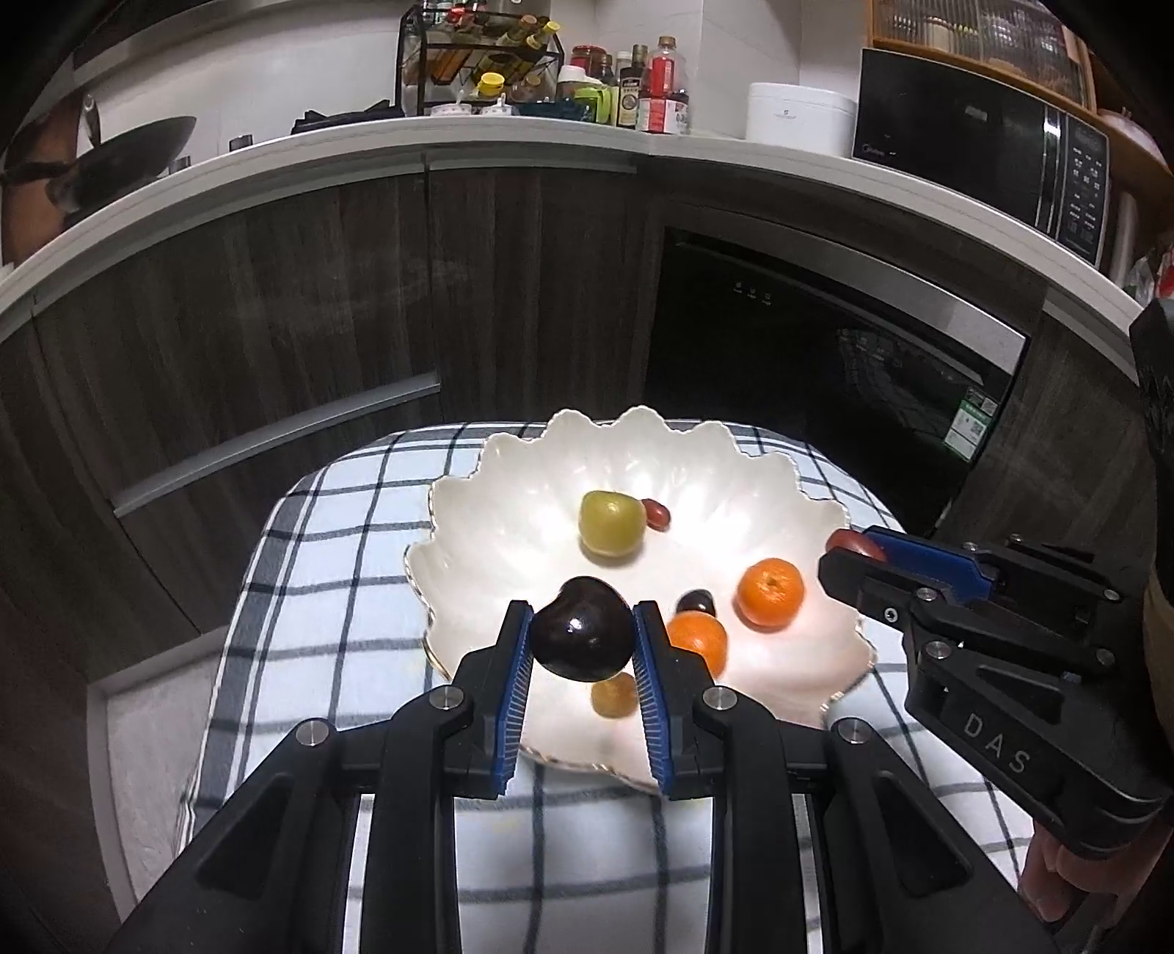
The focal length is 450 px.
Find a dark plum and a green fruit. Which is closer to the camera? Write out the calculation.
Dark plum: at (585, 634), depth ~ 10.6 cm
Green fruit: at (613, 521), depth ~ 29.6 cm
Depths: 10.6 < 29.6
Closer: dark plum
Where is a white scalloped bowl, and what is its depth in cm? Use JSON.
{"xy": [503, 541], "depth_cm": 30.8}
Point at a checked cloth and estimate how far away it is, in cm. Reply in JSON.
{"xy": [572, 862], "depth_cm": 17.1}
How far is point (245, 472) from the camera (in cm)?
53.1
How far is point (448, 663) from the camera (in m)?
0.191
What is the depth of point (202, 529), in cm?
52.1
